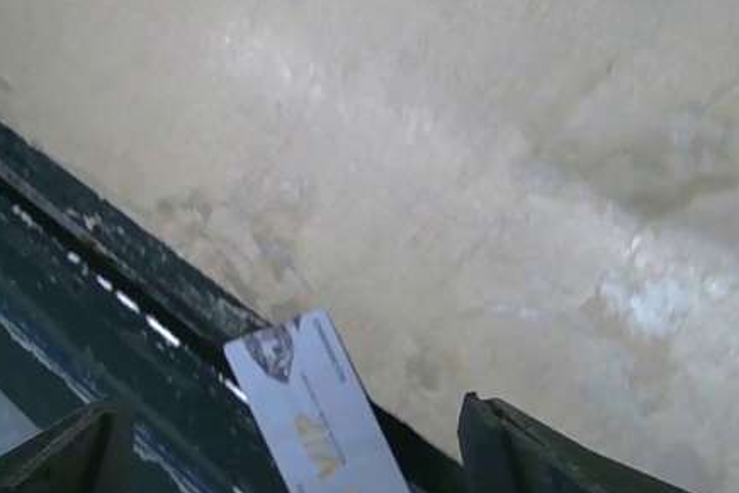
Right now, the white credit card near column 291, row 362 is 5.4 inches from the gripper tips.
